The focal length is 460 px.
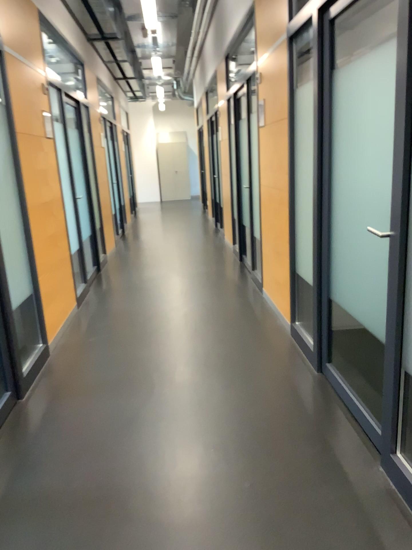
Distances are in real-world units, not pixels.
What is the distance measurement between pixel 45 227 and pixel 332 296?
220 centimetres

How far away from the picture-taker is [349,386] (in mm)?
2574

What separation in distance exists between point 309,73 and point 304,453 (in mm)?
1995

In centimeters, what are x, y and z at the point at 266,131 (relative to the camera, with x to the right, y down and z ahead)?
(46, -111, 360)

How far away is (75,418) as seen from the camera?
2.51m

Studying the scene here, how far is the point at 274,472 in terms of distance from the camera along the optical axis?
201 cm

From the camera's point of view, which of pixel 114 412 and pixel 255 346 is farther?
pixel 255 346

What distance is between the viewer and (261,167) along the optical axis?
12.4 ft

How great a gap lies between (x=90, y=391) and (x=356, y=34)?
3024mm

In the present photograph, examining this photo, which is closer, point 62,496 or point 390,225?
point 390,225

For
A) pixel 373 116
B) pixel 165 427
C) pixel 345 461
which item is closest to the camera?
pixel 373 116

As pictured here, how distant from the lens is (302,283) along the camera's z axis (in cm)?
326

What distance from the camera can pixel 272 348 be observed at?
330cm

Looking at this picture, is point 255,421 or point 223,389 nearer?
point 255,421

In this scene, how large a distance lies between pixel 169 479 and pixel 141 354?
1.38 metres

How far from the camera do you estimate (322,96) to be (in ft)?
7.96

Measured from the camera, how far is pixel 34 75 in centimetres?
356

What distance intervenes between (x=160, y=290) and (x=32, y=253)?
6.24ft

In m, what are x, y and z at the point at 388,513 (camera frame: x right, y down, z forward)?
(0.69, 0.91, 1.76)

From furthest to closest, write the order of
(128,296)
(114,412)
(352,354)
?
(128,296) → (352,354) → (114,412)

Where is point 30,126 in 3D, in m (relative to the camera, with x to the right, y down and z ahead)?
(-1.33, -1.10, 3.47)

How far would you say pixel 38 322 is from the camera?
3.13m

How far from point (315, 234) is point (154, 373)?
1.35 metres
